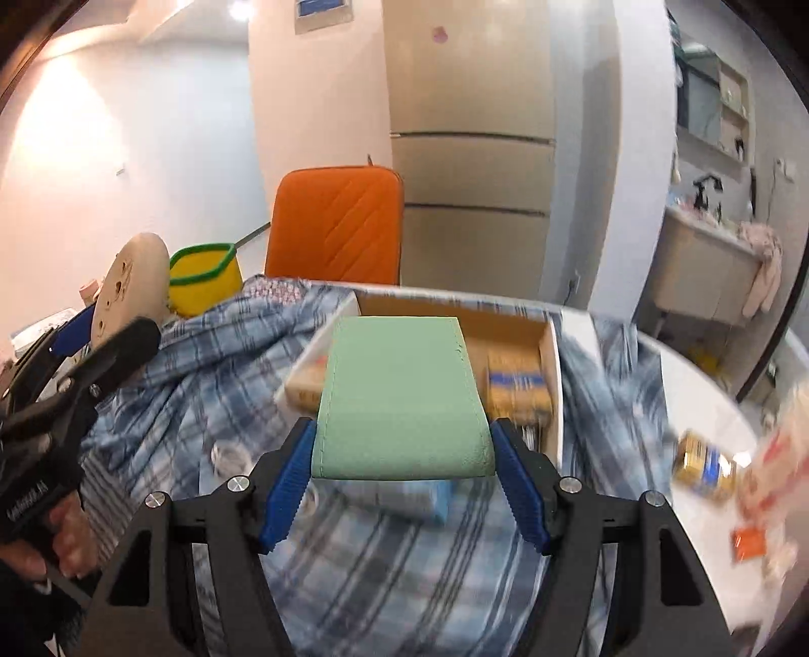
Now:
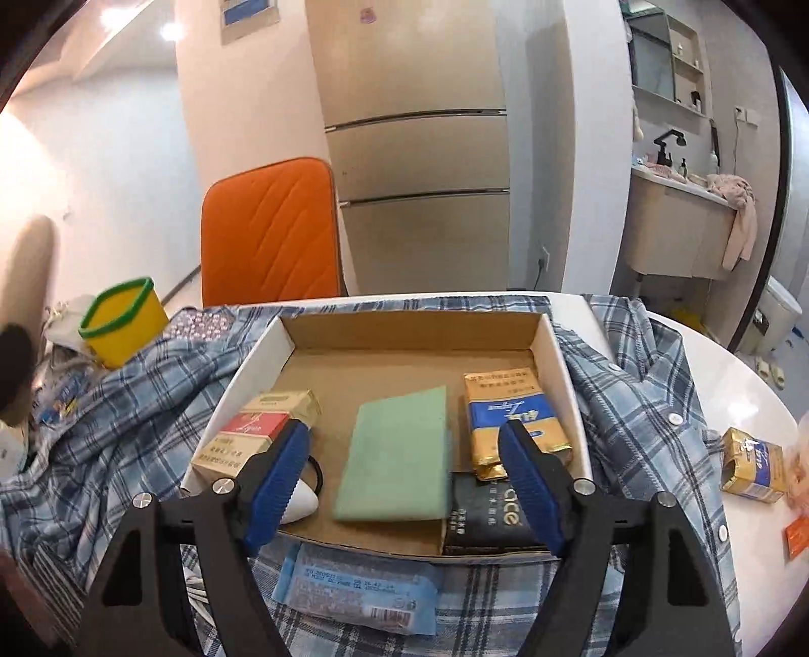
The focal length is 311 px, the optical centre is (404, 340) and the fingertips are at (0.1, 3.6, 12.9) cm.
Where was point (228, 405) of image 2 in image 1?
[313, 352]
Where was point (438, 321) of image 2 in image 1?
[474, 318]
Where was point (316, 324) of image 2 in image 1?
[378, 304]
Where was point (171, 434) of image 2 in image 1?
[253, 370]
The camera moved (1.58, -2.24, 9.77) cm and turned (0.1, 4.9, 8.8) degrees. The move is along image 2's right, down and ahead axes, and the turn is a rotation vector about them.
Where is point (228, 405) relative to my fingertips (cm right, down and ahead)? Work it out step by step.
Same point in image 1: (313, 352)
Lens distortion: too large to triangulate
Depth by eye ≈ 20.6 cm
Right of the camera ≈ -13.4 cm
Down from the camera ≈ 4.9 cm
From the fingertips = (right, down, depth) - fingertips = (-13.4, 4.9, 20.6) - (0.1, 3.6, 12.9) = (-13.5, 1.3, 7.7) cm
Is that point where the fingertips would close? no
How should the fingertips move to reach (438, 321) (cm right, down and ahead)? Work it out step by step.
Same point in image 1: (474, 318)
Lens distortion: too large to triangulate
Depth by eye ≈ 25.8 cm
Right of the camera = (x - centre x) · depth / focal length = (438 - 404) · 25.8 / 311 = 2.8 cm
Down from the camera = (y - centre y) · depth / focal length = (321 - 340) · 25.8 / 311 = -1.6 cm
From the fingertips = (right, down, depth) - fingertips = (2.8, -1.6, 25.8) - (0.1, 3.6, 12.9) = (2.7, -5.2, 12.9) cm
Is that point where the fingertips would close? no
